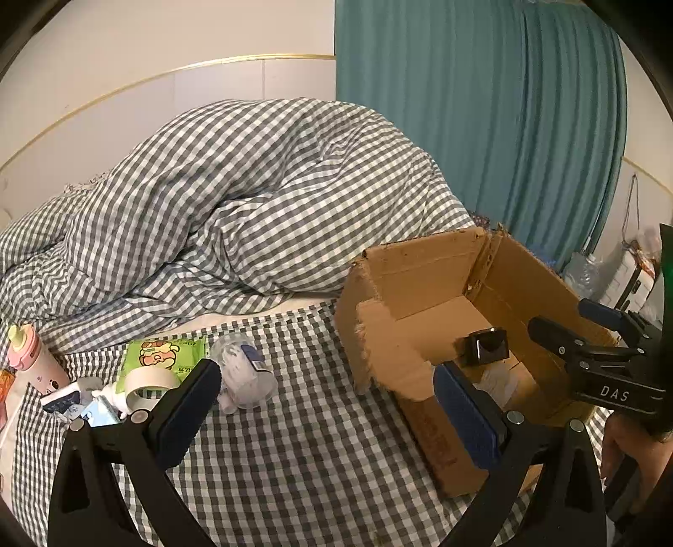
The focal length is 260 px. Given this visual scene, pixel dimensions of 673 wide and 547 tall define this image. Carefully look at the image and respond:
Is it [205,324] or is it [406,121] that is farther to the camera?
[406,121]

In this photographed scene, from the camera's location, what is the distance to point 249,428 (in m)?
0.28

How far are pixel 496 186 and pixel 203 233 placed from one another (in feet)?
7.24

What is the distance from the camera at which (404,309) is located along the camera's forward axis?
38.9cm

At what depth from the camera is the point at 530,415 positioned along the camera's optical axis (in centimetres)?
24.6

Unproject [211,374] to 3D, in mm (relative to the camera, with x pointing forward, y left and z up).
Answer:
(98, 49, -37)

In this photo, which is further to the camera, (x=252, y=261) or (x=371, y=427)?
(x=252, y=261)

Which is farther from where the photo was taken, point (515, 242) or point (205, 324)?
point (205, 324)

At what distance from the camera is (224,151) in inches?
11.64

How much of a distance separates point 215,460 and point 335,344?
0.23m

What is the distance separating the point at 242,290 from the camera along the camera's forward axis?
0.44 meters

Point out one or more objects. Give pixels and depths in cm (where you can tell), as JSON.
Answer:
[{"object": "white tape roll", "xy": [147, 385], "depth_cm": 23.4}, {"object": "clear plastic bottle", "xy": [246, 370]}, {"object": "green cartoon packet", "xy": [164, 357], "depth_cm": 30.7}, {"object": "rumpled grey-and-white checked duvet", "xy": [252, 189], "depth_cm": 34.7}]

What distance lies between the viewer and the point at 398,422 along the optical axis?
26.7 cm

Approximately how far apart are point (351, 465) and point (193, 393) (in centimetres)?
23.6

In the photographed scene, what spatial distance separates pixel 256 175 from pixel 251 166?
1.8 cm

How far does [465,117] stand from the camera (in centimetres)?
127.7

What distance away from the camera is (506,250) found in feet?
1.08

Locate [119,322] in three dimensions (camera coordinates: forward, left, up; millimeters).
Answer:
(343, 360, -59)
